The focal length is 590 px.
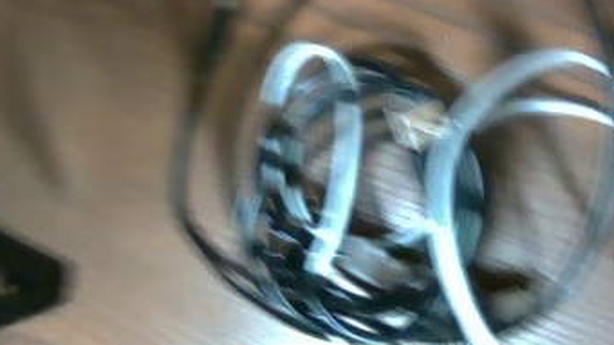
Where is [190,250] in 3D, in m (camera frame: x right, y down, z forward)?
(-0.055, 0.037, 0.275)

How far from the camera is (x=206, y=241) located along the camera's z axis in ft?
0.887

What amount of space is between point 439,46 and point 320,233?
0.086 m

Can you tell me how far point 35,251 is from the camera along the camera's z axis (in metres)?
0.198

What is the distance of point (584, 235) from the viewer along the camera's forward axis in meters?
0.201

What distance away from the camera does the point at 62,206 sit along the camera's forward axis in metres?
0.307

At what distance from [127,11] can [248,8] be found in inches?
2.50

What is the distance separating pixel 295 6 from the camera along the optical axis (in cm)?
23.5

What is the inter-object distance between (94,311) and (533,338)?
0.219 m

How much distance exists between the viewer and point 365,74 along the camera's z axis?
0.742 ft

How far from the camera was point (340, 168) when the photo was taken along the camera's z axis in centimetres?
23.5

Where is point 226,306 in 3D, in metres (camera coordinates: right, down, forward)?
(-0.037, 0.062, 0.271)

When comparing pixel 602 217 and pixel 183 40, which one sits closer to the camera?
pixel 602 217

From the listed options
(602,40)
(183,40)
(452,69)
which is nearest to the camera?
(602,40)

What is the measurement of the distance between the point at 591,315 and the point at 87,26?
0.250m

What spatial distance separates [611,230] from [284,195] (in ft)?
0.403

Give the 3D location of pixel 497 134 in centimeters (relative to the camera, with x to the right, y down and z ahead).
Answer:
(6.8, -1.3, 20.9)

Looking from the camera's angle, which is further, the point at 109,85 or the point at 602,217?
the point at 109,85

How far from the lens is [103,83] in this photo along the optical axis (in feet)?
0.929

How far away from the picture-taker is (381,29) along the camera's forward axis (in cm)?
22.2

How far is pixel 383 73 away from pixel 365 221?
58 mm

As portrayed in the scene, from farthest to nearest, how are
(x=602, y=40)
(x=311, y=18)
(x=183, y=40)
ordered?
(x=183, y=40)
(x=311, y=18)
(x=602, y=40)

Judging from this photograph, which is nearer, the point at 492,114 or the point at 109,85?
the point at 492,114
